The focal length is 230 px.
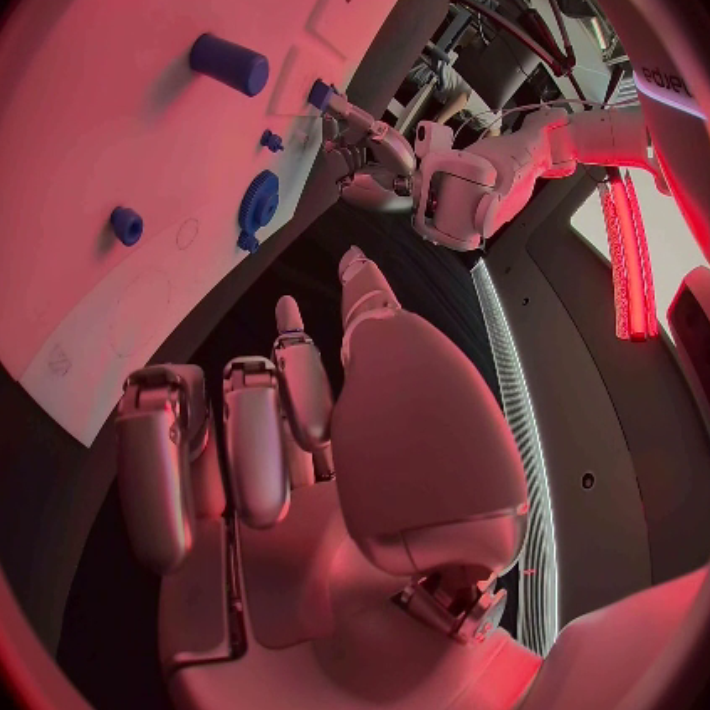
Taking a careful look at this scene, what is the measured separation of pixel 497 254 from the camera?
2121 millimetres

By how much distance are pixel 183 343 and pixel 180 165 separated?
0.621 ft

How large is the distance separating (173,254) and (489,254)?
9.292ft

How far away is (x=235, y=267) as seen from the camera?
27.3cm

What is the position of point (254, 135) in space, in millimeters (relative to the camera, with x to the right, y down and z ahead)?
(-82, -145, 140)

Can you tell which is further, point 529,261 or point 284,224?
point 529,261

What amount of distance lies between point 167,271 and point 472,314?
2.125 meters

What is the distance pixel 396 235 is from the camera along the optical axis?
1.659 m

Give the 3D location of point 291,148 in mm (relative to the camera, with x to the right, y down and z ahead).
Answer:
(-73, -190, 211)

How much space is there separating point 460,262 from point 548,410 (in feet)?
5.610

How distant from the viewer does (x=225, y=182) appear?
144mm

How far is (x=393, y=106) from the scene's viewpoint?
3.808 ft

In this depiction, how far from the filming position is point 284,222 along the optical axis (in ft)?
1.110

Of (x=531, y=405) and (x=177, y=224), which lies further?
(x=531, y=405)

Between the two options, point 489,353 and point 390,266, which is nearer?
point 390,266

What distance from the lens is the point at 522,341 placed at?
4.813ft

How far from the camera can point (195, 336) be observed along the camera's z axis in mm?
249

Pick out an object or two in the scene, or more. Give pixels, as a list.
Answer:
- blue cylinder (229, 64)
